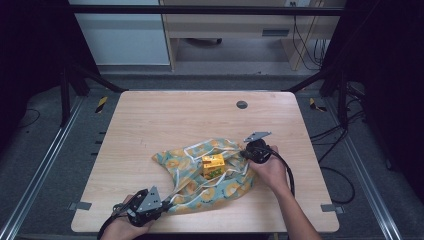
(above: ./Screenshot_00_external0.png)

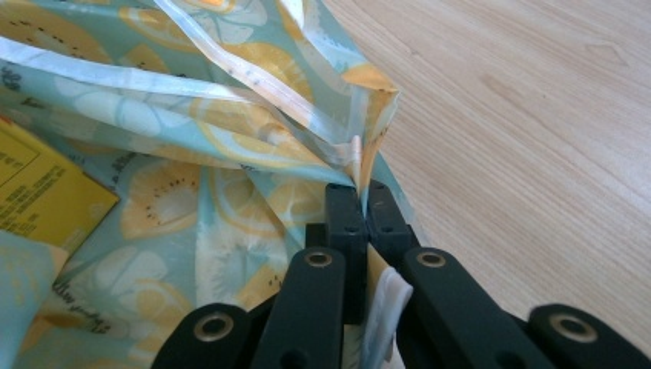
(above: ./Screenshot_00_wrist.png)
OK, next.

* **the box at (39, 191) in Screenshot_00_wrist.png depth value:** 10.1 centimetres.
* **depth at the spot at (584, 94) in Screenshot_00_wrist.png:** 15.8 centimetres.
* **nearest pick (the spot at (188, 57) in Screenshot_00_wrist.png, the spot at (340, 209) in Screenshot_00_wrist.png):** The spot at (340, 209) in Screenshot_00_wrist.png.
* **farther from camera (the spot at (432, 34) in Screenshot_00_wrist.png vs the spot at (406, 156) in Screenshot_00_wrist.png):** The spot at (432, 34) in Screenshot_00_wrist.png.
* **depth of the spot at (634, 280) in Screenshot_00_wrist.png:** 12.3 centimetres.
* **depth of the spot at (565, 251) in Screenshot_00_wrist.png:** 12.7 centimetres.
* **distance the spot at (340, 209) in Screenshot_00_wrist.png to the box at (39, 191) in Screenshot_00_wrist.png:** 9.2 centimetres.
